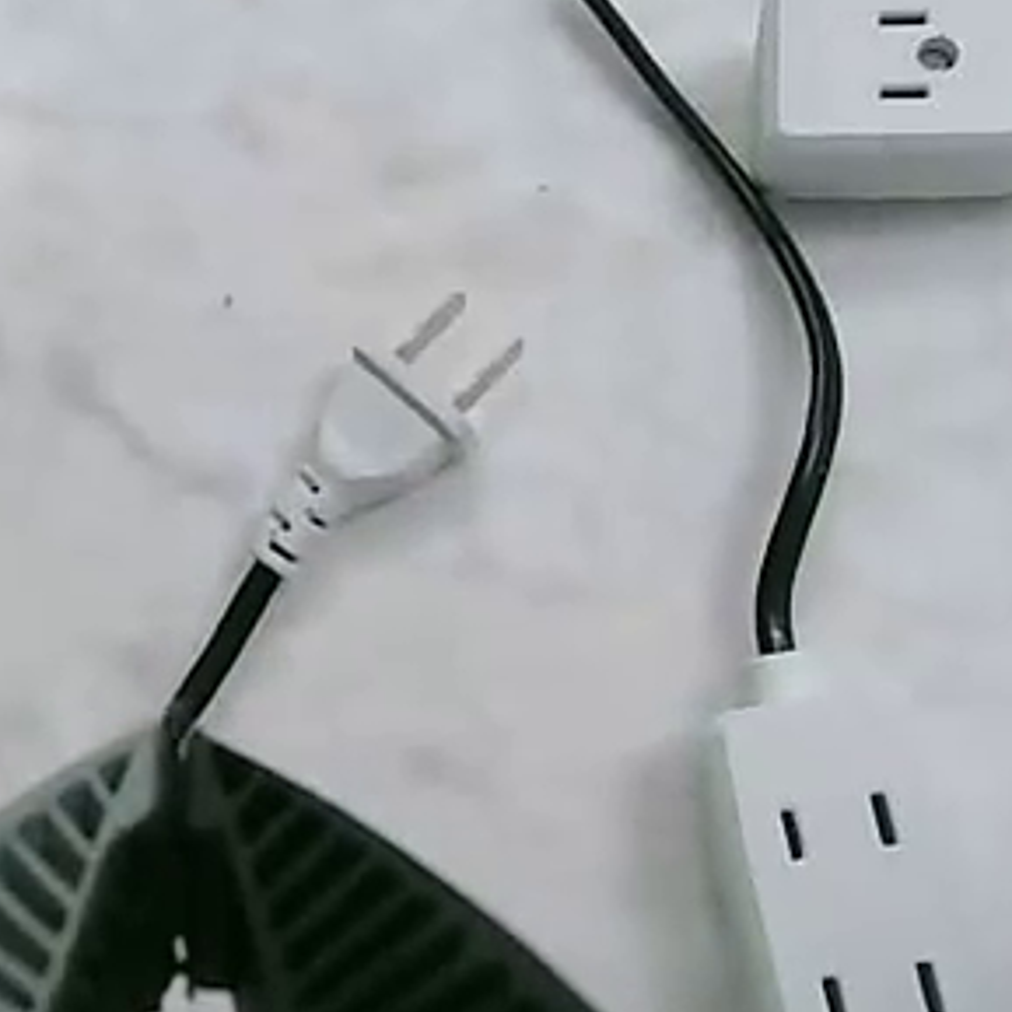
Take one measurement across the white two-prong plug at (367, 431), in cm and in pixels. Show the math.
True span ≈ 2.1 cm
Edge pixels: (324, 407), (440, 472)
Span in the image = sqrt((440 - 324)^2 + (472 - 407)^2) = 133 px
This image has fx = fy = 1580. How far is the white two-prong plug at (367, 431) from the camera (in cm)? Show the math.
Distance = focal length * true span / span in the image = 1580 * 2.1 / 133 = 24.9 cm
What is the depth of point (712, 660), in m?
0.234
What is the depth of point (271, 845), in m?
0.105
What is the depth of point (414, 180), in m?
0.265
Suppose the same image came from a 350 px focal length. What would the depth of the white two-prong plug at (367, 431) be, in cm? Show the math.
Distance = focal length * true span / span in the image = 350 * 2.1 / 133 = 5.5 cm
